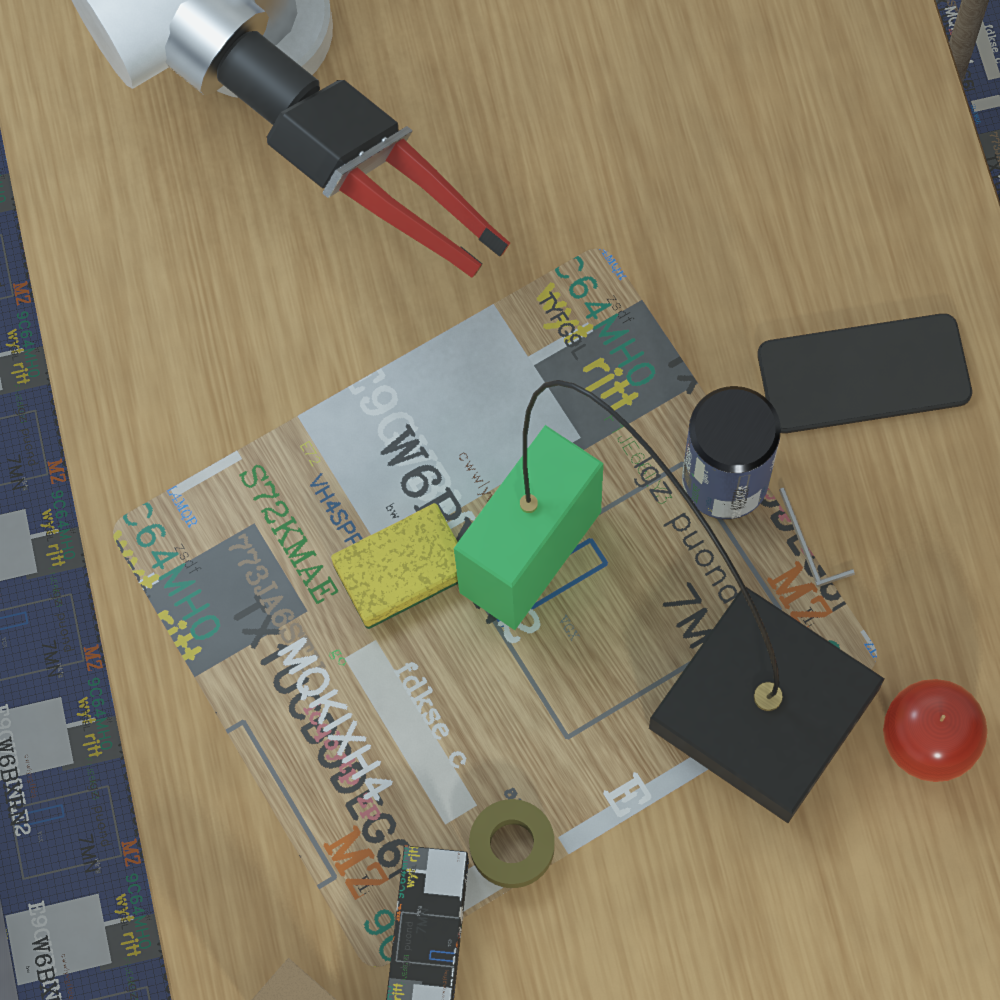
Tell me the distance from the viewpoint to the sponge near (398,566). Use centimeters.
199 cm
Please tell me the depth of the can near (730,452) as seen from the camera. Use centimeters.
192 cm
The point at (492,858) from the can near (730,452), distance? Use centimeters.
34 cm
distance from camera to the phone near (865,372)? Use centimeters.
205 cm
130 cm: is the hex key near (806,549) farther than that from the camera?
yes
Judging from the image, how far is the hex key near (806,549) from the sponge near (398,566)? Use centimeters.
31 cm
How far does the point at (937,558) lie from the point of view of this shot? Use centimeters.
202 cm
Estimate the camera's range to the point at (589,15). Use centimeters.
216 cm
